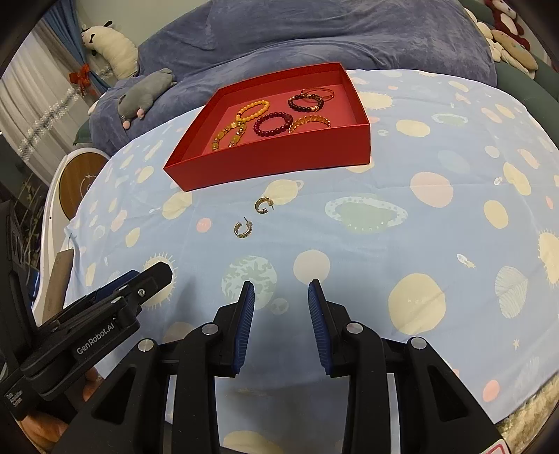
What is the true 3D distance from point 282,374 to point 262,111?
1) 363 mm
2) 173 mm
1

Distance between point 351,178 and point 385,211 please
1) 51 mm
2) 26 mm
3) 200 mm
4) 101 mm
1

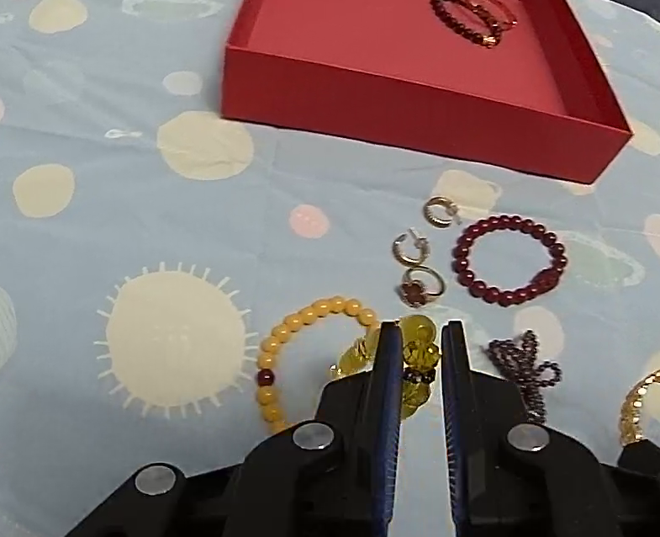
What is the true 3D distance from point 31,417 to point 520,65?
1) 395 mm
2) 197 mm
1

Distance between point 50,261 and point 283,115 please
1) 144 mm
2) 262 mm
1

